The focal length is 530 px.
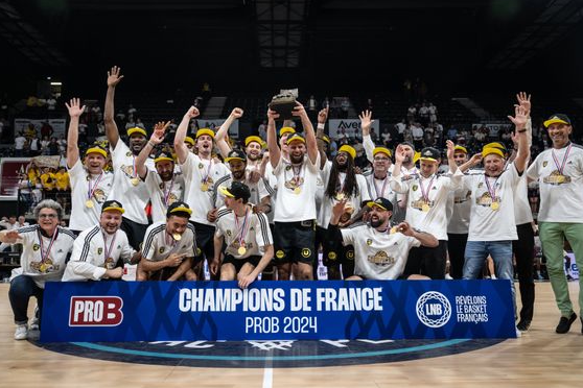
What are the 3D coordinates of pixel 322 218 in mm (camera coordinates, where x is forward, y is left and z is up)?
(6336, -365, -291)

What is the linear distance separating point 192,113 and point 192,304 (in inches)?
97.4

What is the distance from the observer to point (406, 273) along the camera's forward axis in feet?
20.4

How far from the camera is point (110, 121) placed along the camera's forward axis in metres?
6.68

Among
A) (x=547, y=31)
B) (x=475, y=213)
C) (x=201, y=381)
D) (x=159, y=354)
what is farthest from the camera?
(x=547, y=31)

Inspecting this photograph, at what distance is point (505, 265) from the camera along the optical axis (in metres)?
5.71

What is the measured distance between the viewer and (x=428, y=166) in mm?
6207

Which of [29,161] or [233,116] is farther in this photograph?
[29,161]

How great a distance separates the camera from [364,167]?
63.2 ft

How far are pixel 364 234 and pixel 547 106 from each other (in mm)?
25182

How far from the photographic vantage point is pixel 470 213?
626 centimetres

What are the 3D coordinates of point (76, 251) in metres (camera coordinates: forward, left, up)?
(5.36, 2.16, -0.58)

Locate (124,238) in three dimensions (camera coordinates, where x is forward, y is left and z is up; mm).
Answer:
(5763, 1803, -480)

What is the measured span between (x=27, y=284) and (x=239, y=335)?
2371mm

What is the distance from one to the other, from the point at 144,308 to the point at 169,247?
74 centimetres

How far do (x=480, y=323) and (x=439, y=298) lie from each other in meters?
0.50

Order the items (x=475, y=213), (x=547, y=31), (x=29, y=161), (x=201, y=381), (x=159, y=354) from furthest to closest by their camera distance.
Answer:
(x=547, y=31) > (x=29, y=161) > (x=475, y=213) > (x=159, y=354) > (x=201, y=381)

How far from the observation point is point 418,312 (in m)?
5.31

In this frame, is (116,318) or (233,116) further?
(233,116)

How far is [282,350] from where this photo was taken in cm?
482

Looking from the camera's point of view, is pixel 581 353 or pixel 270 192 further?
pixel 270 192

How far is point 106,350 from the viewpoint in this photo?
15.9ft

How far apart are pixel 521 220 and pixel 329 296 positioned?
2465 millimetres
